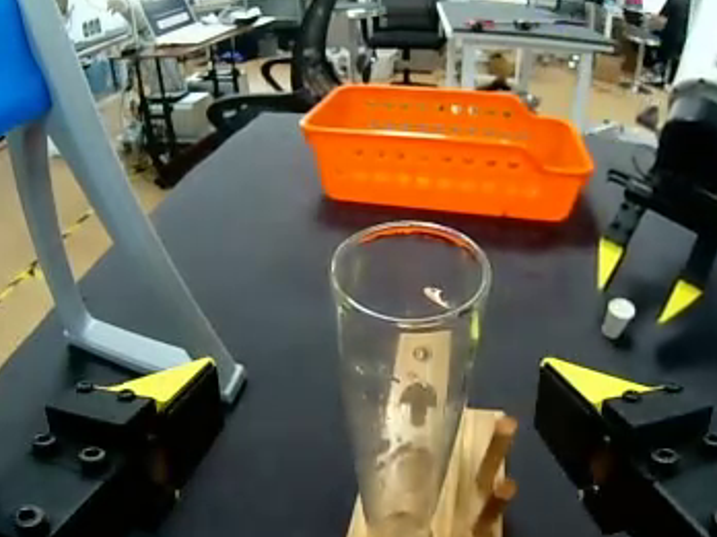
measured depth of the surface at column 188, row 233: 430 millimeters
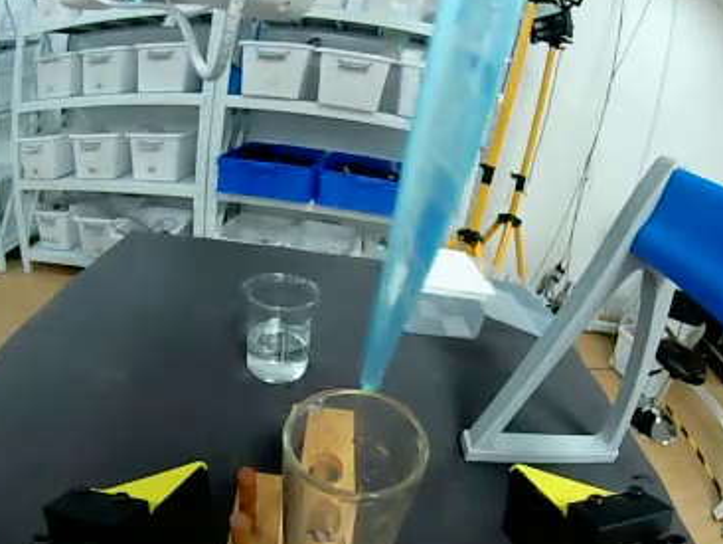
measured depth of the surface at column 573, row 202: 2298 millimeters
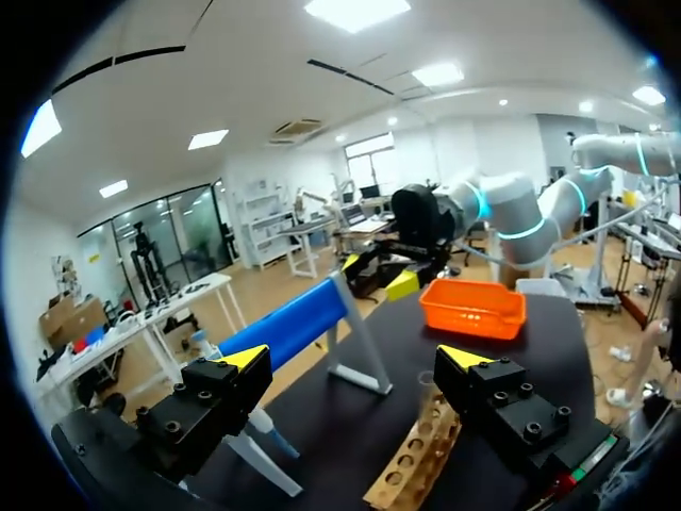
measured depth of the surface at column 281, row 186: 4722 millimeters
